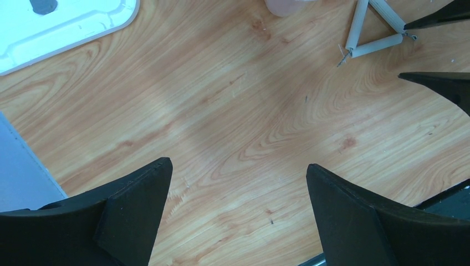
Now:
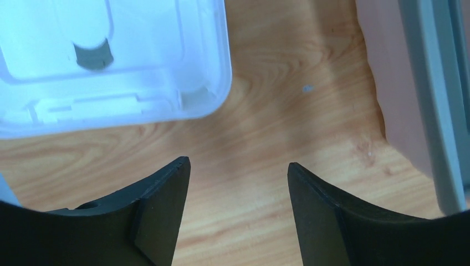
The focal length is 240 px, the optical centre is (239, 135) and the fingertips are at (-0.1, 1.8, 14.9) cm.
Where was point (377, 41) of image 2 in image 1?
out of view
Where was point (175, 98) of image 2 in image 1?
[105, 19]
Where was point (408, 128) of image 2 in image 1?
out of view
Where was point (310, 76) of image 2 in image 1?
out of view
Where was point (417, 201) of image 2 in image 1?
[319, 61]
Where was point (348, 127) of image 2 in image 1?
[240, 11]
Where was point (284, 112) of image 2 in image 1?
[187, 12]
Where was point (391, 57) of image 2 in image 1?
out of view
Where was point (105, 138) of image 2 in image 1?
[66, 66]
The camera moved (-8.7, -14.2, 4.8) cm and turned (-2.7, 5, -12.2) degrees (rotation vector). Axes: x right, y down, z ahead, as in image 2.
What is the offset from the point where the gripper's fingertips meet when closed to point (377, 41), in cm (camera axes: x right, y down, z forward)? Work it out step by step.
Match in image 1: out of view, so can't triangulate
Depth by eye: about 16.7 cm
Right of the camera: about 9.8 cm
Down from the camera: about -6.6 cm
From the fingertips = (right, down, depth) - fingertips = (9.8, -6.6, 16.7) - (-0.1, 1.8, 14.9) = (9.9, -8.4, 1.8) cm
Would the fingertips close on that exact spot? no
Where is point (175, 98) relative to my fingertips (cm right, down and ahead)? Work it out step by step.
Match in image 1: (105, 19)
Lens distortion: small
Without the rotation = (105, 19) rotated by (2.7, -5, 12.2) degrees = (104, -32)
Shift in y = -32 - 98 = -130 px
Pixels from centre = -32 - 135 = -167 px
Depth = (focal length * move down - pixels from centre * move ahead) / shift = (240 * (-14.2) - (-167) * 4.8) / (-130) = (-3408 - (-801.6)) / (-130) = -2606.4 / (-130) = 20.0 cm
Right of the camera = (x - centre x) * depth / focal length = (175 - 239) * 20.0 / 240 = -5.3 cm
Down from the camera = (y - centre y) * depth / focal length = (98 - 135) * 20.0 / 240 = -3.1 cm
From the fingertips = (right, down, depth) - fingertips = (-5.3, -3.1, 20.0) - (-0.1, 1.8, 14.9) = (-5.2, -4.9, 5.1) cm
Would the fingertips close on that exact spot? no
